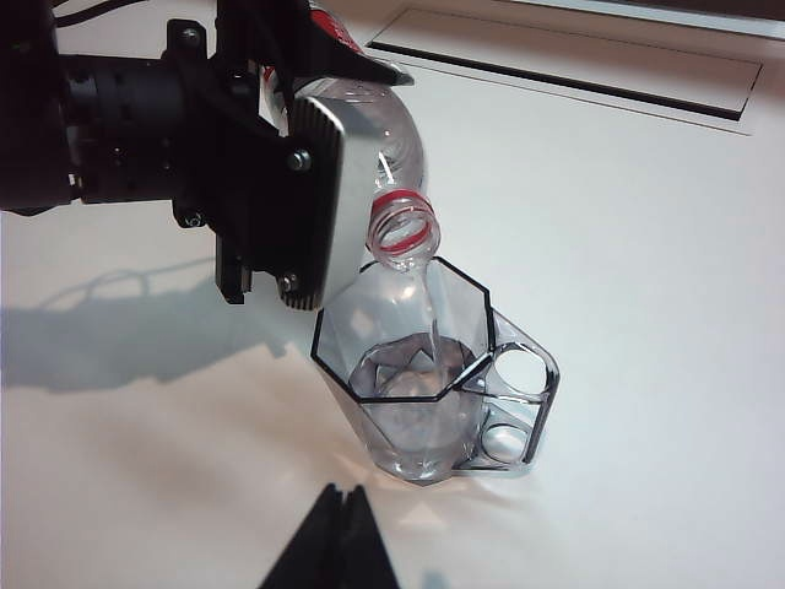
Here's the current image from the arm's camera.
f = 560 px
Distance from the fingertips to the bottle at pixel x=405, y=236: 0.140 meters.
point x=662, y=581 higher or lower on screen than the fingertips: Lower.
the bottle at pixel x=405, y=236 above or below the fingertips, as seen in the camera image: Above.
